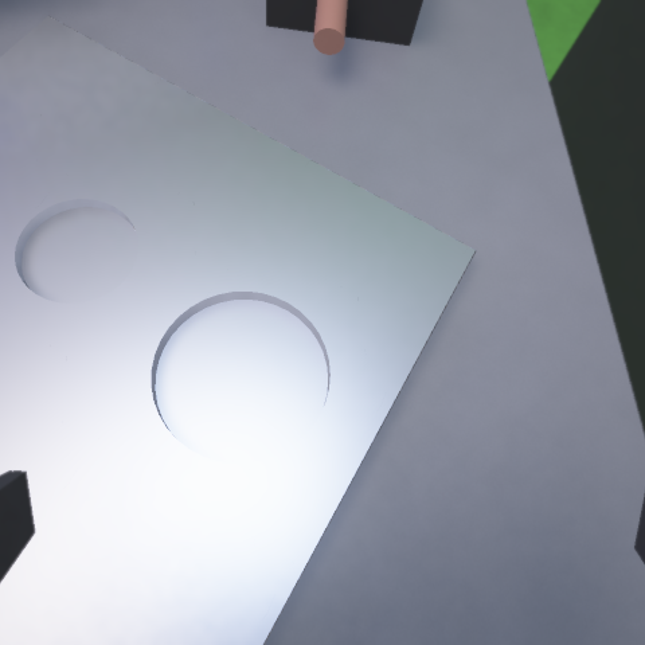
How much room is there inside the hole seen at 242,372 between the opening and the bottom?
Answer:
approx. 0.7cm
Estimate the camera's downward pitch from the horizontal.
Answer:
approx. 69°
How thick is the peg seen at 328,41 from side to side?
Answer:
approx. 1.2cm
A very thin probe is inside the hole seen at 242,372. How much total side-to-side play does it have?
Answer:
approx. 5.4cm
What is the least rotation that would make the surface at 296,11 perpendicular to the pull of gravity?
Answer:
approx. 90°
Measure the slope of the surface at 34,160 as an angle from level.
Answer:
approx. 0°
